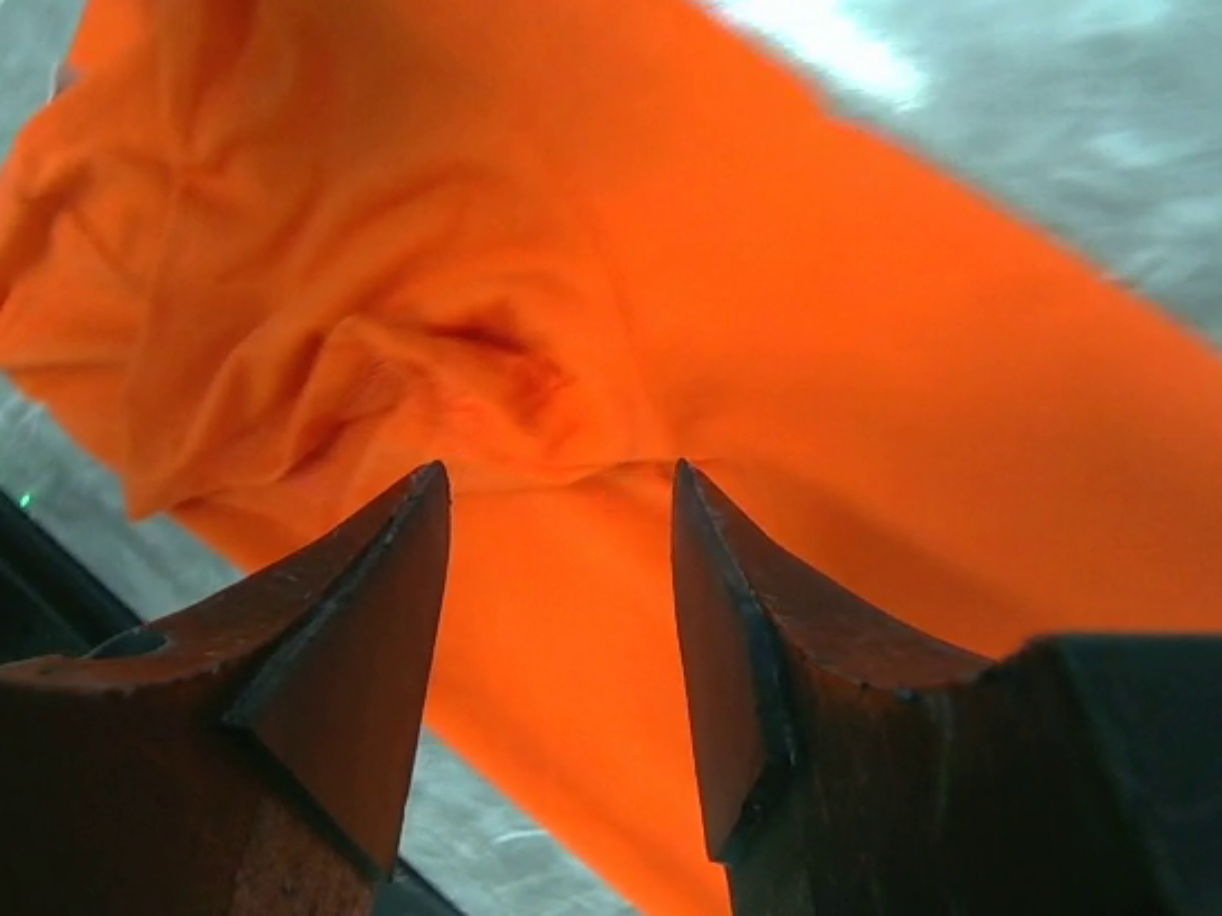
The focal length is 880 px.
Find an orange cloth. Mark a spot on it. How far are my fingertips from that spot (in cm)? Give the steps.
Where the fingertips would meet: pixel (556, 489), depth ≈ 14.9 cm
Orange cloth: pixel (398, 184), depth ≈ 21.9 cm
Ahead = object depth − fingertip depth = 21.9 − 14.9 = 7.0 cm
Right of the fingertips ≈ -4.2 cm
Down from the fingertips ≈ -6.7 cm
Straight-line distance = √(ahead² + right² + down²) = √(7.0² + (-4.2)² + (-6.7)²) = 10.6 cm
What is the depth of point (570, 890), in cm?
26.3
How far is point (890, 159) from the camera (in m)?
0.19
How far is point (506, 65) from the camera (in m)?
0.21
